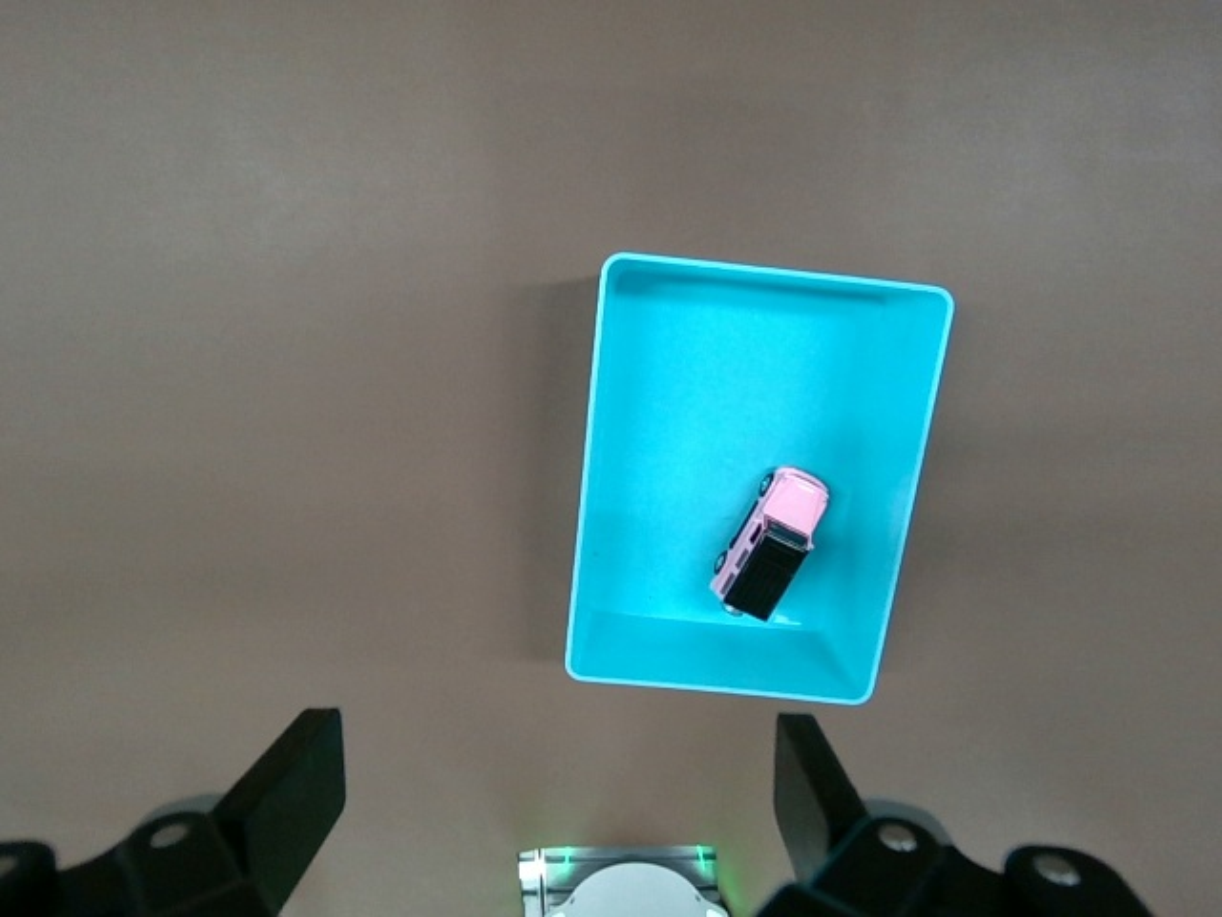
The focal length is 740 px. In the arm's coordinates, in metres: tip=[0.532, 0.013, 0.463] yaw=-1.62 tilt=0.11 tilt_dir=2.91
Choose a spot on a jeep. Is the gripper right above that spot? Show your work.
Jeep: pixel (772, 543)
Spot straight below the gripper: (607, 410)
Offset right in the image ≈ 0.131 m
Offset up in the image ≈ -0.102 m
Image right, in the arm's axes = (cos(yaw), sin(yaw)) = (cos(-1.62), sin(-1.62)) = (-0.049, -0.999)
Image up, in the arm's axes = (-sin(yaw), cos(yaw)) = (0.999, -0.049)
Move = offset right × image right + offset up × image up = 0.131 × (-0.049, -0.999) + (-0.102) × (0.999, -0.049) = (-0.108, -0.126) m
Goal = tip + move = (0.532, 0.013) + (-0.108, -0.126) = (0.424, -0.113) m
Length of the move = √((-0.108)² + (-0.126)²) = 0.166 m
Lined up (within 0.02 m)? 0.166 ≥ 0.02, so no
